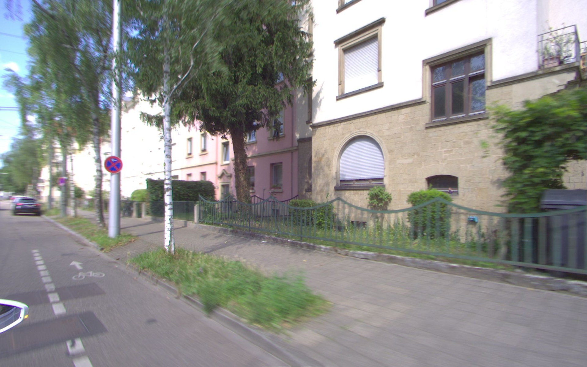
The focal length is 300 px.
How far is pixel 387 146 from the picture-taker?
10831 mm

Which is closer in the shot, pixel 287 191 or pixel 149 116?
pixel 149 116

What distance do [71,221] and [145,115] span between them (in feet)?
34.8

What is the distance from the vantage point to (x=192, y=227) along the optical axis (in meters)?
13.2

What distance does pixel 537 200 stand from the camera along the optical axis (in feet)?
16.6

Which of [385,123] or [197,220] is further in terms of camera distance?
[197,220]

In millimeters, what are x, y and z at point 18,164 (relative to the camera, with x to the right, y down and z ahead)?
(-44137, -3858, 48091)

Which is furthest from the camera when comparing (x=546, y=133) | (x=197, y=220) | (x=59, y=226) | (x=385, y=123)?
(x=59, y=226)

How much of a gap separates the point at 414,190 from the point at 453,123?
231 cm

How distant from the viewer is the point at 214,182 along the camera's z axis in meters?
24.2

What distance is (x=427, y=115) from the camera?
9.82 metres

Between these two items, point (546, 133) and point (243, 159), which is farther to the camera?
point (243, 159)

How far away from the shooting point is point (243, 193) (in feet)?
43.8

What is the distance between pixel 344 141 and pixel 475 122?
480cm

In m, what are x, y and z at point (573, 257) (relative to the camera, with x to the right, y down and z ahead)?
(4.26, 1.01, 4.58)

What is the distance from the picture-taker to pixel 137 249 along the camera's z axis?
8778mm

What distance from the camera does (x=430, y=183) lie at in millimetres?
9906

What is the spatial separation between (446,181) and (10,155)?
59214 mm

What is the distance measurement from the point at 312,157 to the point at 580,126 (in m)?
9.56

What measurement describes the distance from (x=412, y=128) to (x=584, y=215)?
20.1ft

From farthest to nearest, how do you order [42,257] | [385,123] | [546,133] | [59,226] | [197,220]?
1. [59,226]
2. [197,220]
3. [385,123]
4. [42,257]
5. [546,133]

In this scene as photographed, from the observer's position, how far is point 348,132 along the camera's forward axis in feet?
39.7

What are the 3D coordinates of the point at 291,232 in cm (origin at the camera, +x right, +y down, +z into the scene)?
(-9, 145, 1044)
